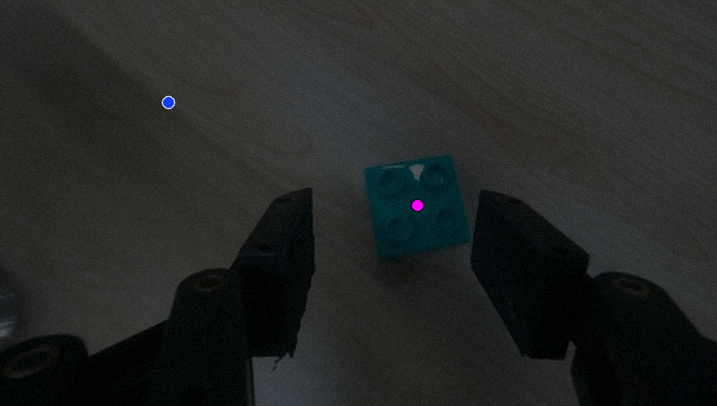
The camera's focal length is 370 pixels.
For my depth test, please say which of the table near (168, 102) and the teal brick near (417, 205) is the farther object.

table

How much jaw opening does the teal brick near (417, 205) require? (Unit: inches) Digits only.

1.3

